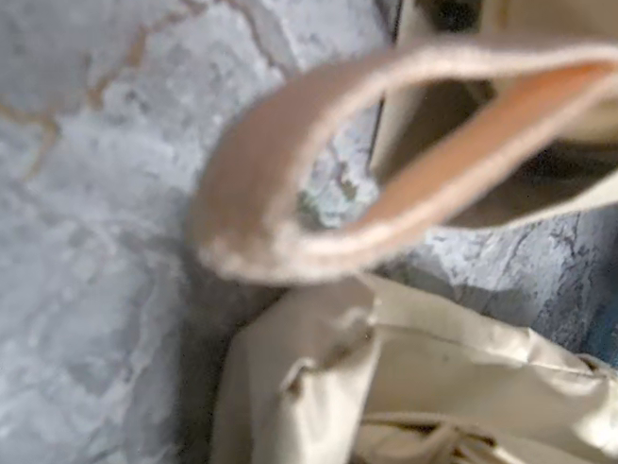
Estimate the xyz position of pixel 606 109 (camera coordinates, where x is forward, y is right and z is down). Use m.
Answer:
(0.071, 0.029, -0.011)

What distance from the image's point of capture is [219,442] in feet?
0.26

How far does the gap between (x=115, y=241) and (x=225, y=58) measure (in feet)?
0.07

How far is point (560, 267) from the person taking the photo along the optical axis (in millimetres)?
207

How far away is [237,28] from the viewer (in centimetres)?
6.4

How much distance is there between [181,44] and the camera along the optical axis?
2.32 inches

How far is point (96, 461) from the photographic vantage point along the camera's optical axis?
0.06m

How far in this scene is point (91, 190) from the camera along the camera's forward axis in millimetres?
55

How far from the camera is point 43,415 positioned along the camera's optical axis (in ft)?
0.19

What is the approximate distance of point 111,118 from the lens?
55 mm

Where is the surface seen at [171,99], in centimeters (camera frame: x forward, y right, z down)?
(6.0, -1.3, -1.2)

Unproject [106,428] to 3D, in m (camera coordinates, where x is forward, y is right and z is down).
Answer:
(0.064, -0.022, 0.020)

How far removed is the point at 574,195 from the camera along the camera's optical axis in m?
0.08
